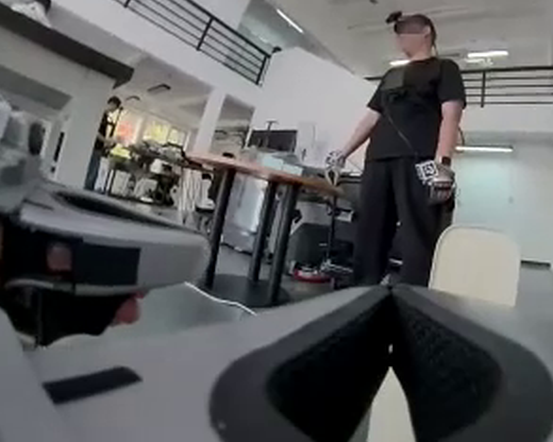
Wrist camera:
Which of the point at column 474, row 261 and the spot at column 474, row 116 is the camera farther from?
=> The spot at column 474, row 116.
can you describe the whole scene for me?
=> it's a large, bright room with white walls and a railed upper level, seen from low down with dark and grey gripper parts filling the foreground. a person dressed in black with gear on their head and gloves on their hands stands near a table with dark legs, with a pale chair close by. there's another person and some cluttered work surfaces further back on the left.
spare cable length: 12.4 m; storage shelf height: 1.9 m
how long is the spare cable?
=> the spare cable is 12.4 m long.
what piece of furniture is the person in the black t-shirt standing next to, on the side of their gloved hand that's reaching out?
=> a round wooden-topped table
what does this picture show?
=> a robot gripper's view of a person in black clothes, a headset and gloves standing by a table in a bright indoor workspace.
